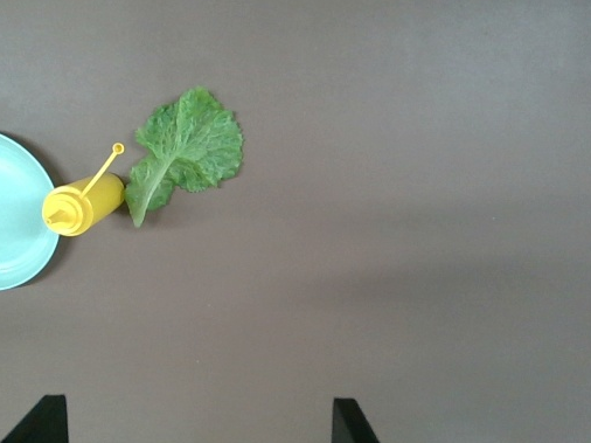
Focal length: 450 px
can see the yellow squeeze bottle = yes
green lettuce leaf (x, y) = x=190, y=150
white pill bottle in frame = no
